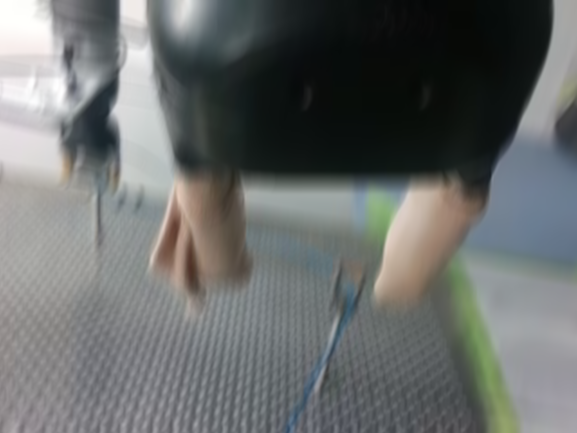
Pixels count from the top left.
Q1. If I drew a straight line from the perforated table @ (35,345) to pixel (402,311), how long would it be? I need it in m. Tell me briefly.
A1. It's about 0.493 metres.

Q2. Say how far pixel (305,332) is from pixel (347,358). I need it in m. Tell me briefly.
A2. It comes to 0.066 metres.

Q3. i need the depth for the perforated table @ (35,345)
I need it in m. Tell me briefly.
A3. 0.622 metres or so.

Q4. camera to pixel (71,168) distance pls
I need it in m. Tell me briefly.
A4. Looks like 0.739 metres.

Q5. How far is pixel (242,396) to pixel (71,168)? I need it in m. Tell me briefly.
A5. 0.381 metres

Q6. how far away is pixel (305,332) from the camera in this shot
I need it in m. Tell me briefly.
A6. Depth: 0.726 metres.

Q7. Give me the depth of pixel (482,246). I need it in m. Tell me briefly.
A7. About 1.059 metres.

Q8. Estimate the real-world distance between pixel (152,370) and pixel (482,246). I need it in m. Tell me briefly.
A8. They're about 0.698 metres apart.

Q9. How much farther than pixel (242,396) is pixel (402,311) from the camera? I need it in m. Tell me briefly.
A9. I'd say 0.197 metres.

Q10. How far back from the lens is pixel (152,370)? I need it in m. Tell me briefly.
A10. 0.618 metres, roughly.

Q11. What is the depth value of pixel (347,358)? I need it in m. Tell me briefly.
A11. The camera is 0.694 metres from pixel (347,358).

